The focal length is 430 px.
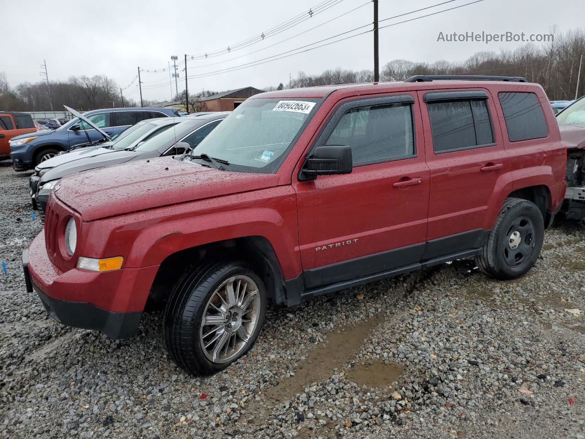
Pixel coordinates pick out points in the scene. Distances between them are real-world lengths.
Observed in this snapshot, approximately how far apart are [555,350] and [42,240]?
4.02 metres

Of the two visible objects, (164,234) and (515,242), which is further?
(515,242)

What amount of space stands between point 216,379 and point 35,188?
6.02m

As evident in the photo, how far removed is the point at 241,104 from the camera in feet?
13.4

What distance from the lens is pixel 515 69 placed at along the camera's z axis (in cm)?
5950

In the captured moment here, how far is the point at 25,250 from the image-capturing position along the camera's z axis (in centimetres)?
329

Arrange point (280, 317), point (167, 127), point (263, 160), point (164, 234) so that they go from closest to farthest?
point (164, 234)
point (263, 160)
point (280, 317)
point (167, 127)

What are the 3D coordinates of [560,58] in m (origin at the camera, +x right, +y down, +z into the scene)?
(35.35, -21.25, 56.78)

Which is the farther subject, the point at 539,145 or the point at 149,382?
the point at 539,145

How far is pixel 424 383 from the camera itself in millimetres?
2881

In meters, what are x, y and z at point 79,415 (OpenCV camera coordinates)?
(-1.30, 1.20, 2.63)

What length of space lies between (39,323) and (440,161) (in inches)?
147

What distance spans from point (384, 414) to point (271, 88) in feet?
244

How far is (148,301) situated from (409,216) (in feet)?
7.06

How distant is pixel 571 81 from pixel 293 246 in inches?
2536

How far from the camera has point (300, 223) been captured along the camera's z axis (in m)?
3.07

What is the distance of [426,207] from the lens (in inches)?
143

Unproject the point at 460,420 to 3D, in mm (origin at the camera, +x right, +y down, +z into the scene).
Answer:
(999, 1192, 2555)

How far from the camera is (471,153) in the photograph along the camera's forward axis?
386cm

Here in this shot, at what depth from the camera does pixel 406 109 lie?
3.56m

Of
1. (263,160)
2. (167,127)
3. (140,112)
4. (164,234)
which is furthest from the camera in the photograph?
(140,112)

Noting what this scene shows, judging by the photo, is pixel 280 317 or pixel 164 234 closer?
pixel 164 234

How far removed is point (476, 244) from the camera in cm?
414
